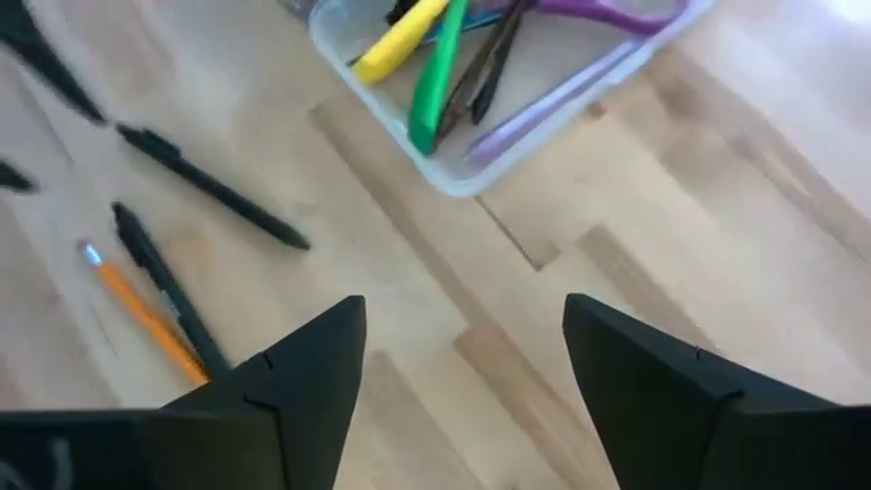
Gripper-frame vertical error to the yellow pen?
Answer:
up by 77 mm
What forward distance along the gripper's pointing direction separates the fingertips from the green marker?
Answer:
138 mm
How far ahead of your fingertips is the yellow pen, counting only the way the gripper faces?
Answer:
162 mm
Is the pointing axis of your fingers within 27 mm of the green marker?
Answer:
no
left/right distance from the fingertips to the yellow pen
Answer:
left by 31 mm
